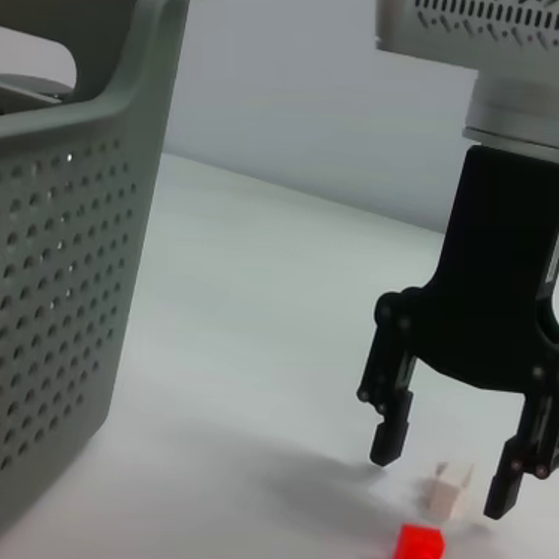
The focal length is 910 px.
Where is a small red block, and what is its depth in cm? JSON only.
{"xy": [419, 552], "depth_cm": 35.0}
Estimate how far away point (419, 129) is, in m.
0.85
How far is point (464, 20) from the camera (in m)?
0.31
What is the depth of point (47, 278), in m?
0.29
